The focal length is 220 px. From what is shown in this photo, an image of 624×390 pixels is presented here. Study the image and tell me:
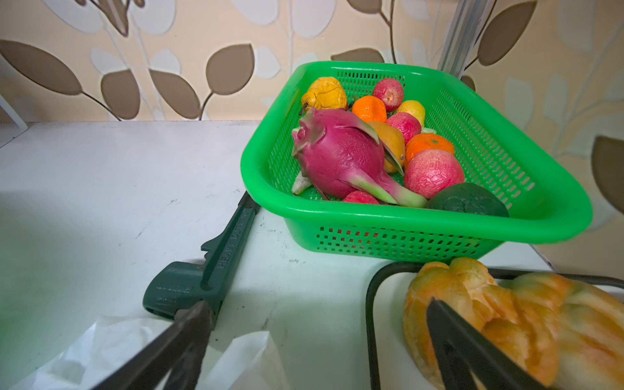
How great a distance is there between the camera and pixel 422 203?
9.07 inches

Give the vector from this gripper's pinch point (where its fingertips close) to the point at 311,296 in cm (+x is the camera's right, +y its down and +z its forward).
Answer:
(-0.6, 3.9, 10.1)

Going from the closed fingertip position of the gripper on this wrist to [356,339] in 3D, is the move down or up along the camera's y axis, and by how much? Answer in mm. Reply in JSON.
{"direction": "down", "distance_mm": 60}

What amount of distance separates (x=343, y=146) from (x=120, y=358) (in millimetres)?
210

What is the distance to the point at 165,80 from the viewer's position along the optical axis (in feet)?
1.388

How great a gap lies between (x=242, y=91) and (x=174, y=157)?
189mm

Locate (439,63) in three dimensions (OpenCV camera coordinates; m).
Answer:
(0.245, -0.241, 0.447)

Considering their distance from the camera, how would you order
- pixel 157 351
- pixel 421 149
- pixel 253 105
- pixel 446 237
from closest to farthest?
pixel 157 351
pixel 446 237
pixel 421 149
pixel 253 105

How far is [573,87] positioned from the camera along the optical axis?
26.1 centimetres

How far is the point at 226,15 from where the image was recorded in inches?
14.69

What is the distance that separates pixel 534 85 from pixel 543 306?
298mm

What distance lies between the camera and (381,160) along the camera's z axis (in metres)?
0.231

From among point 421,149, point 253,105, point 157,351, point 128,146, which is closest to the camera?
point 157,351

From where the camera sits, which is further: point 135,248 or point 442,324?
point 135,248

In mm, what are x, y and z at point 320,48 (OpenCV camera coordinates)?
(2, -250, 415)

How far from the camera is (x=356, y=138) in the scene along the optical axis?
214 millimetres

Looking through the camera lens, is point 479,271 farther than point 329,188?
No

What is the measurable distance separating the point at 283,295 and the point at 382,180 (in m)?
0.143

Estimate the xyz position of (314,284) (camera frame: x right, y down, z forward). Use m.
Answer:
(-0.005, 0.083, 0.203)

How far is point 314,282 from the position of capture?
0.670 feet

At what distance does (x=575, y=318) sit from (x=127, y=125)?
2.092 feet

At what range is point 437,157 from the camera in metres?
0.231

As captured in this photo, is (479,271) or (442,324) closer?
(442,324)

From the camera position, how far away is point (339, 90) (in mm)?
337

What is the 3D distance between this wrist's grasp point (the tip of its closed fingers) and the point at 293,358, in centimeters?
9.7

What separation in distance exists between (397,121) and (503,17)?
242 millimetres

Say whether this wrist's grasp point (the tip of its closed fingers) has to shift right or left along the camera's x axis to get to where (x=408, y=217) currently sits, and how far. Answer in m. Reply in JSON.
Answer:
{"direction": "right", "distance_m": 0.056}
